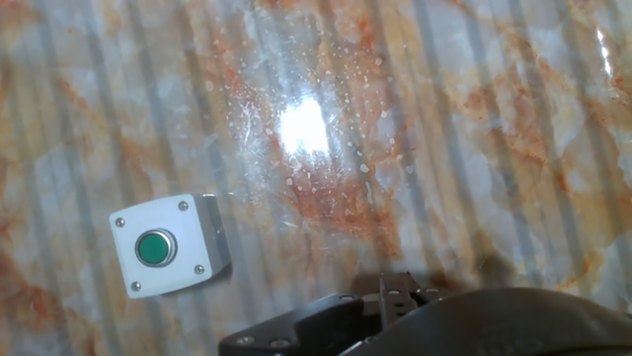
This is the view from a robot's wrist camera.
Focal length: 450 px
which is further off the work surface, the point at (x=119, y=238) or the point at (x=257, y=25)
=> the point at (x=119, y=238)
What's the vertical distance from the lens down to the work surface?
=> 435 mm
